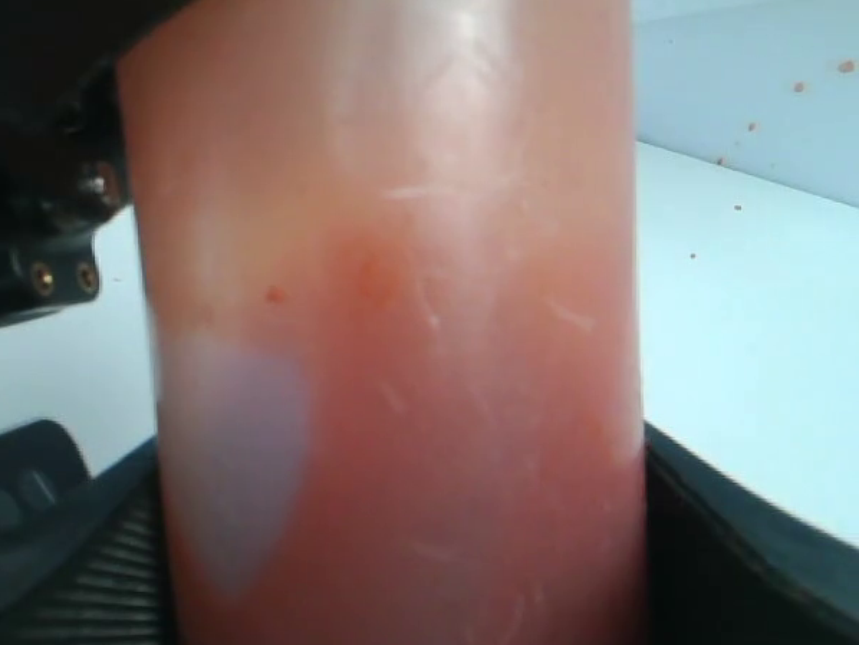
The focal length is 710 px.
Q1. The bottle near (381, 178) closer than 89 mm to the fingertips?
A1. yes

